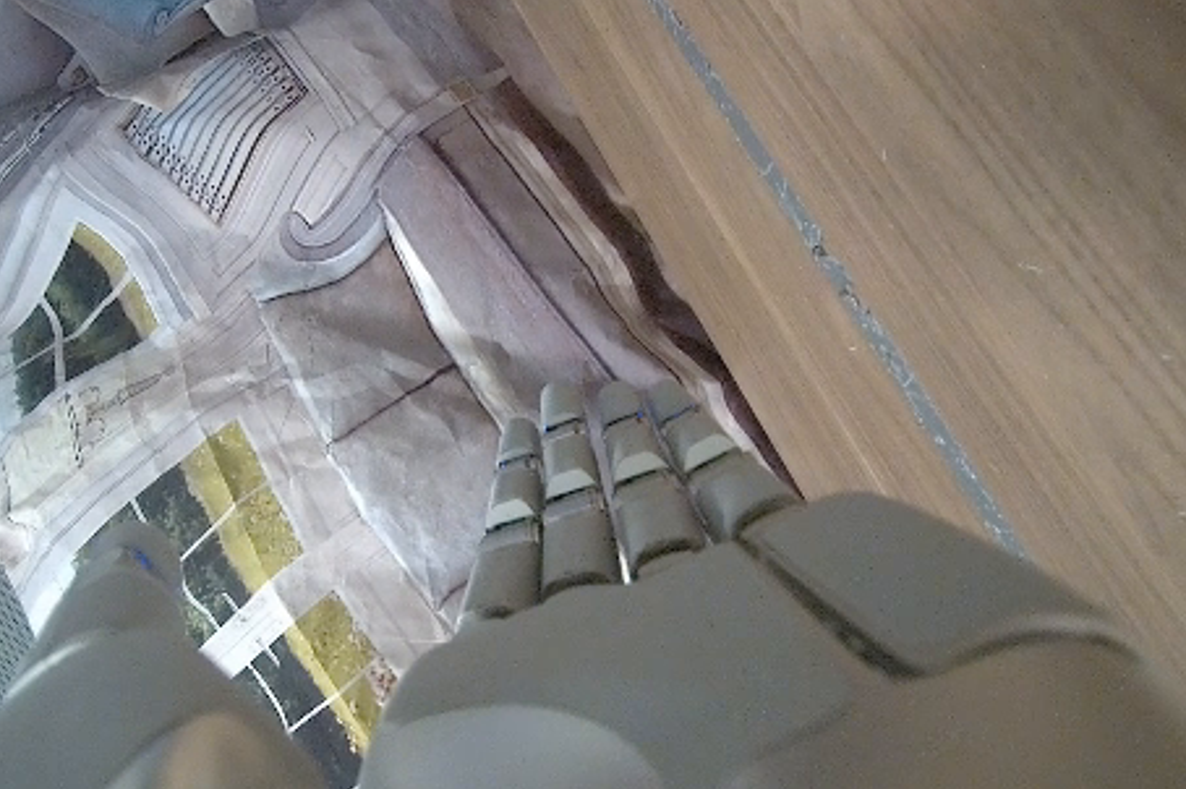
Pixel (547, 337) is 0.132 meters above the table.
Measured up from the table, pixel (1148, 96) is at 0.000 meters.
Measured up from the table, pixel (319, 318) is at 0.330 meters.
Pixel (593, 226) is 0.043 meters above the table.
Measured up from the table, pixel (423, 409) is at 0.266 meters.
